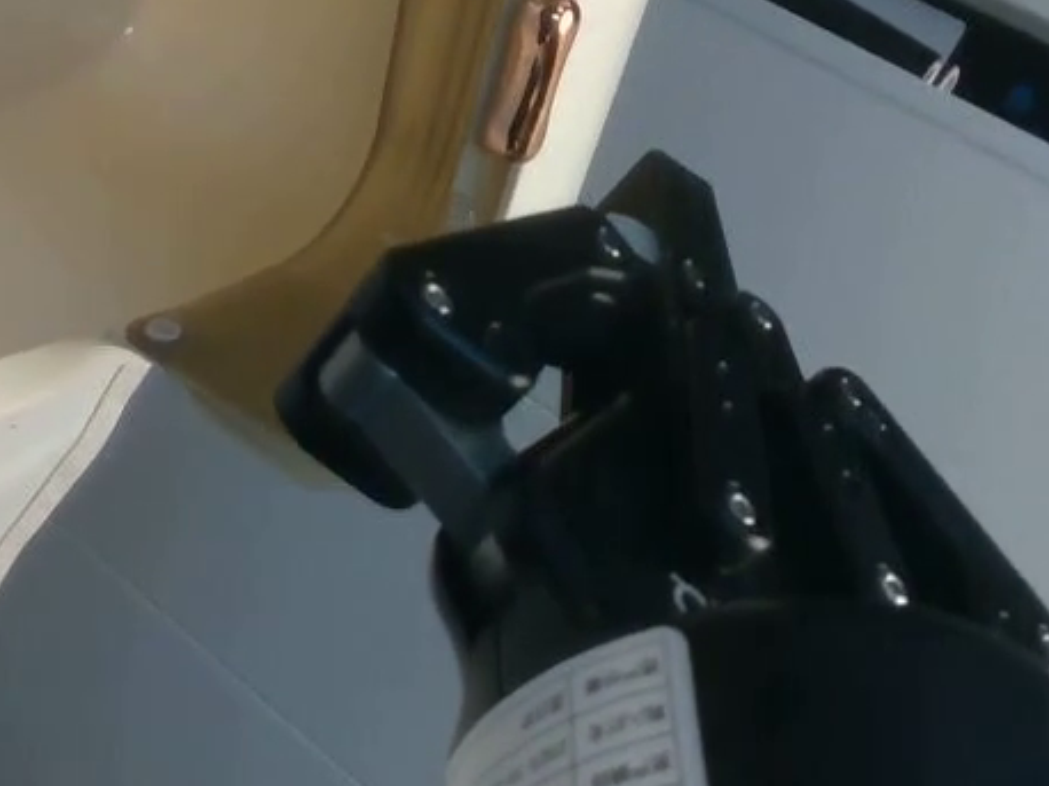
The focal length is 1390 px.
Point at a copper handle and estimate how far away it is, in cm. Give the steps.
Pixel: (532, 74)
Endpoints: (502, 66), (558, 84)
Span in the image = sqrt((558 - 502)**2 + (84 - 66)**2) = 59 px
Physical span ~ 1.4 cm
Depth = focal length * physical span / span in the image = 1390 * 1.4 / 59 = 33.0 cm
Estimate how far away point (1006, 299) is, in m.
1.175
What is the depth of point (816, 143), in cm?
124.3
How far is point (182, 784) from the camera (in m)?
1.439
